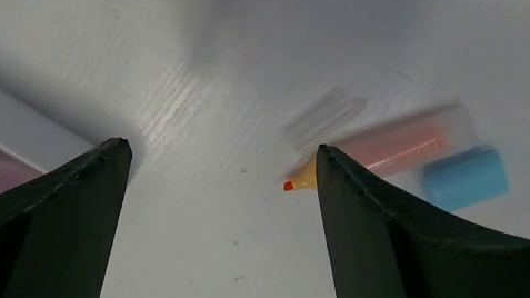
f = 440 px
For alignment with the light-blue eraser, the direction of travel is right.
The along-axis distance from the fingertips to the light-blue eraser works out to 3.2 centimetres.
